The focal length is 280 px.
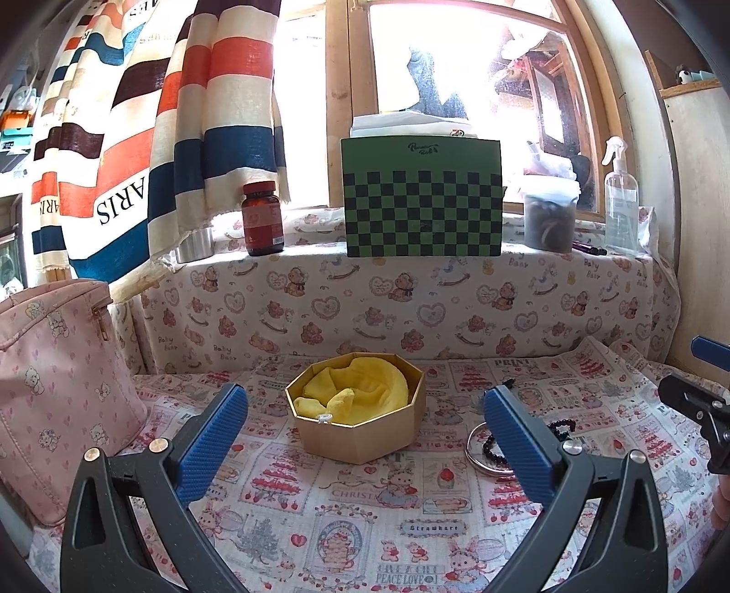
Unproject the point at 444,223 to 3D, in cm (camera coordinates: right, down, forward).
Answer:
(8.6, -8.6, 28.2)

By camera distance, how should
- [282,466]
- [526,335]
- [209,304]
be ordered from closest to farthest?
[282,466], [526,335], [209,304]

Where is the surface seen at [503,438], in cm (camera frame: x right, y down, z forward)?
(4.9, 4.7, 8.2)

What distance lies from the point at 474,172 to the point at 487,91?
0.831m

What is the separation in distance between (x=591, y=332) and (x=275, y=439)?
1.480ft

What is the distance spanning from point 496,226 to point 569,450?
0.884ft

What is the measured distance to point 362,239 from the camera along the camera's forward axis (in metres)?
0.298

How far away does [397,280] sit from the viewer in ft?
1.088

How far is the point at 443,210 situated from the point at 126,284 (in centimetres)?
49.8

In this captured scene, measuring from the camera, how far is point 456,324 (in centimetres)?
34.6

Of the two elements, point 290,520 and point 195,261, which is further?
point 195,261

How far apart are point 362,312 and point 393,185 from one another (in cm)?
16.0

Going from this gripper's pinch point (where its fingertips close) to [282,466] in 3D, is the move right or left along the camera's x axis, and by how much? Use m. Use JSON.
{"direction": "left", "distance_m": 0.064}

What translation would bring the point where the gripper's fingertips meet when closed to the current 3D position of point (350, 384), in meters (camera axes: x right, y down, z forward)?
(-0.013, 0.048, 0.152)

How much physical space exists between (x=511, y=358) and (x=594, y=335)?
15.8cm

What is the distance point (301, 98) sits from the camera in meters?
0.443

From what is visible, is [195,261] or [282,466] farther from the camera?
[195,261]

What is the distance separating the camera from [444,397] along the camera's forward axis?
0.277 meters

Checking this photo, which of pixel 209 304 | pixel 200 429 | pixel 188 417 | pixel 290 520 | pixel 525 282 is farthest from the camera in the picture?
pixel 209 304

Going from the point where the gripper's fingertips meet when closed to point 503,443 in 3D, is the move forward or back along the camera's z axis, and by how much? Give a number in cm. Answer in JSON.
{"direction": "back", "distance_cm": 4.9}

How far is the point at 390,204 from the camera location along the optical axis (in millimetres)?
280

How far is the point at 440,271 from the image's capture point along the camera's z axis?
0.323m

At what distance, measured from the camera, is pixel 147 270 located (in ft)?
1.179

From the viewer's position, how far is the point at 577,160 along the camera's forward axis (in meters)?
0.576

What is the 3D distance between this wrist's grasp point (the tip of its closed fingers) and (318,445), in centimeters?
11.2

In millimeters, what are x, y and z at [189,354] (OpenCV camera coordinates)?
(-300, 85, 411)

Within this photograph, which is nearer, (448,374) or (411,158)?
(411,158)
